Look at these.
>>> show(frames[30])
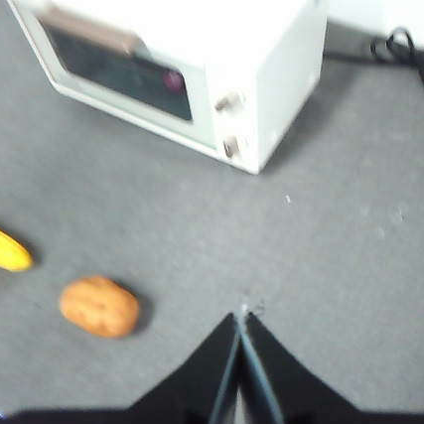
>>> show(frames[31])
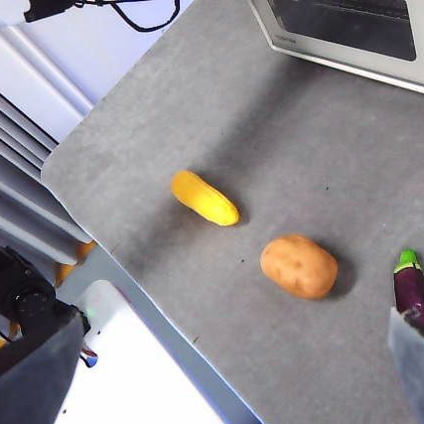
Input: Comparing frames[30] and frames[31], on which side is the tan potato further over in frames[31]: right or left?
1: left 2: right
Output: 2: right
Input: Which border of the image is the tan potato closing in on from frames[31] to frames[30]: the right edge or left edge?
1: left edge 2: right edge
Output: 1: left edge
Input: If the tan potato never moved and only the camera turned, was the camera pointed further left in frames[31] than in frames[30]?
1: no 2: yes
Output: 2: yes
